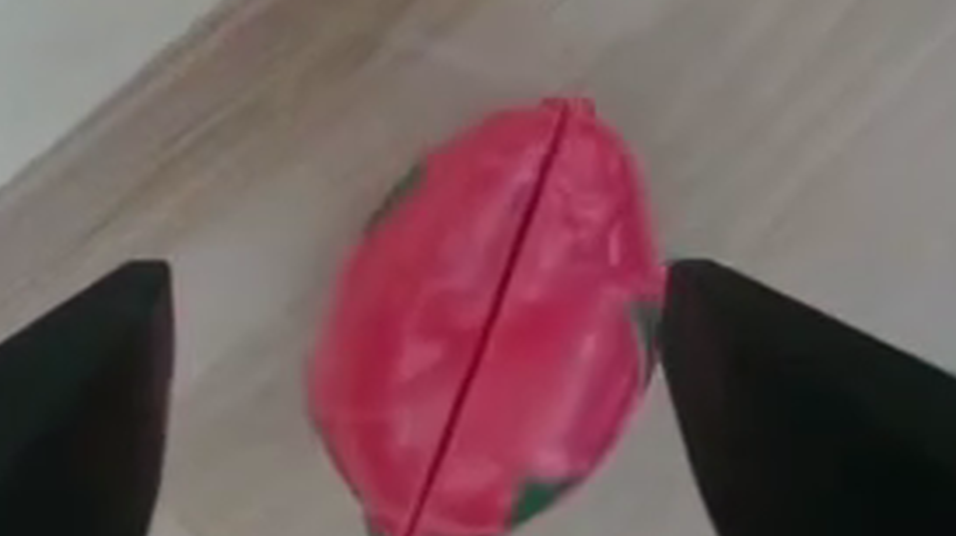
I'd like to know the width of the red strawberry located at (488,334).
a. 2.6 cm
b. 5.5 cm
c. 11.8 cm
b
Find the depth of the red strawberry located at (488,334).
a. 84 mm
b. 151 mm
b
